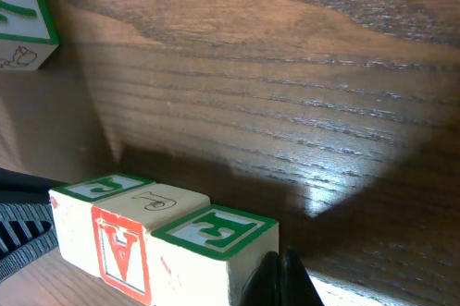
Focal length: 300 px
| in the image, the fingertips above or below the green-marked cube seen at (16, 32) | Below. |
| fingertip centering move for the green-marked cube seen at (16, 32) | 113 mm to the left / 70 mm up. |
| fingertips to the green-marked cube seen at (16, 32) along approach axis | 70 mm. |
